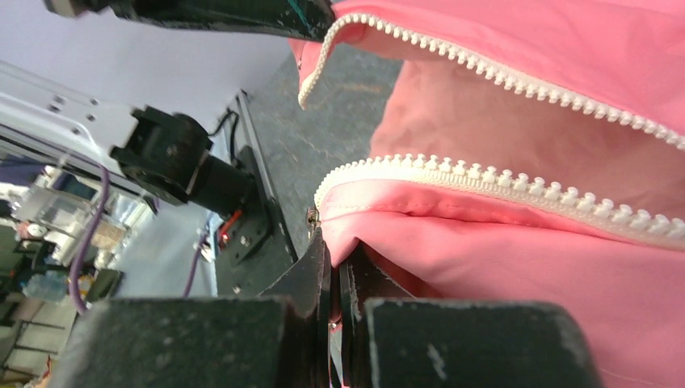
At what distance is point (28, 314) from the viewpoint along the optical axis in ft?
14.398

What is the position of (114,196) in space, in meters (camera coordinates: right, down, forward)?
(-0.716, 0.005, 1.096)

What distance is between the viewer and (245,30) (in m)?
0.150

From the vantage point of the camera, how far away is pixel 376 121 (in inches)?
13.53

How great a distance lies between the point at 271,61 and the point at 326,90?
28.5 cm

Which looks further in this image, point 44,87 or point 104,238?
point 104,238

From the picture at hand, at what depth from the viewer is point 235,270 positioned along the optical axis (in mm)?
391

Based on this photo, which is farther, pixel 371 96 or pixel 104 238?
pixel 104 238

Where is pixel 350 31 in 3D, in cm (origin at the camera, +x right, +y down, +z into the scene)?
(0.4, -7.1, 15.1)

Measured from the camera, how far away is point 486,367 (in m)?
0.030

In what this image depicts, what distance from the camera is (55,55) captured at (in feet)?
1.818

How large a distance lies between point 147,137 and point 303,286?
339mm

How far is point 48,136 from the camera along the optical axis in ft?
1.089

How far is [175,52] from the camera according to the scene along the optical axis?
609 mm

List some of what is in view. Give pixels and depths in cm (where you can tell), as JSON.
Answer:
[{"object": "black motor block", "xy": [174, 158], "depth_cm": 36.1}, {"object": "black rail", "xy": [258, 218], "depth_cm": 40.0}, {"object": "purple cable", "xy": [84, 242]}, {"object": "dark grey table", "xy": [324, 122], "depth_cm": 41.2}, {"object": "jacket", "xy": [565, 275]}]

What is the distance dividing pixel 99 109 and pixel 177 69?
1.058 feet

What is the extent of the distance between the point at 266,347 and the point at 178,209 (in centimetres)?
67.0

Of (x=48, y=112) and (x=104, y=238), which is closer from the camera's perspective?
(x=48, y=112)
